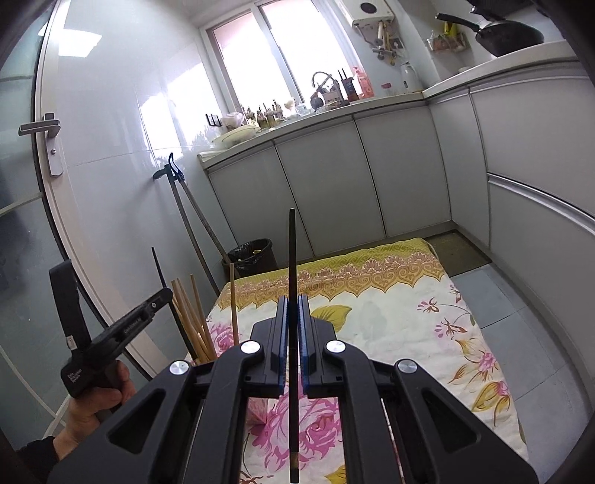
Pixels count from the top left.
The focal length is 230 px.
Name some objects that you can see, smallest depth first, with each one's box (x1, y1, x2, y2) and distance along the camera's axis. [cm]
1. dark floor mat: [425, 231, 491, 277], 88.4 cm
2. black trash can: [222, 239, 278, 281], 96.0 cm
3. pink plastic bottle: [352, 67, 374, 98], 127.2 cm

